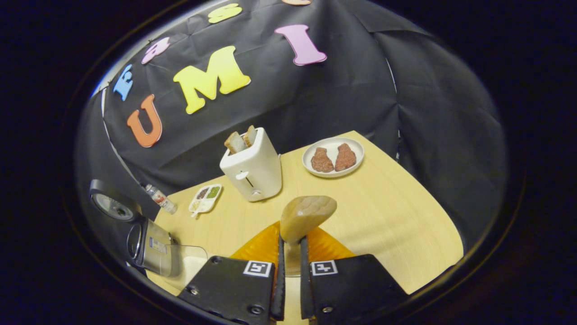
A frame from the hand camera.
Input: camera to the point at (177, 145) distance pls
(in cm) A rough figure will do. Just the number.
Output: 61
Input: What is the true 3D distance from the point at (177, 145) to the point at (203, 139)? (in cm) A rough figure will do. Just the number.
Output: 18
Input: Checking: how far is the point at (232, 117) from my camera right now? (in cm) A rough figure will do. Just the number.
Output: 60
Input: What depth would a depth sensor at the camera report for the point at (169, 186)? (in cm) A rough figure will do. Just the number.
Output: 71
